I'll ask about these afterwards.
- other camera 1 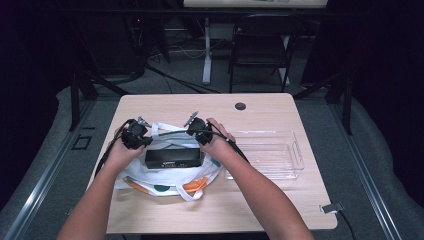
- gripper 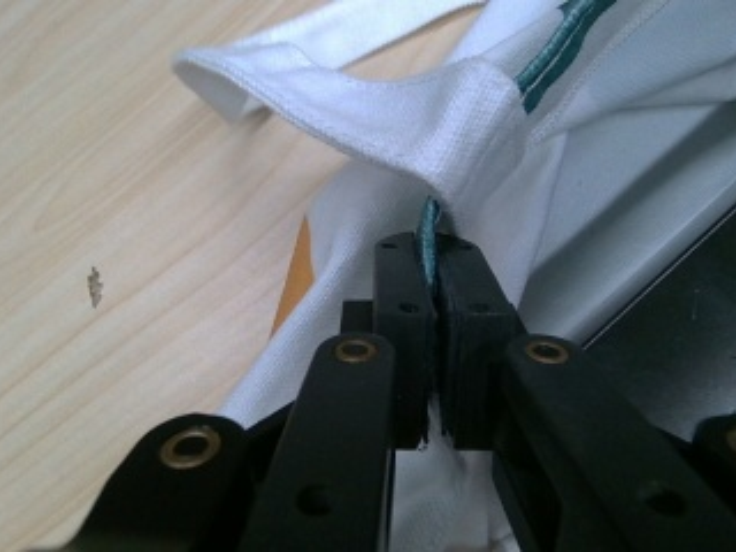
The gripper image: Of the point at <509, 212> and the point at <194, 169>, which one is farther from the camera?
the point at <194, 169>
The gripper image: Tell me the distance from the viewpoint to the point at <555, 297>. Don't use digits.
sixteen centimetres
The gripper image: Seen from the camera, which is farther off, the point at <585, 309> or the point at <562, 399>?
the point at <585, 309>
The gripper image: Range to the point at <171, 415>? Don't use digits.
eighteen centimetres
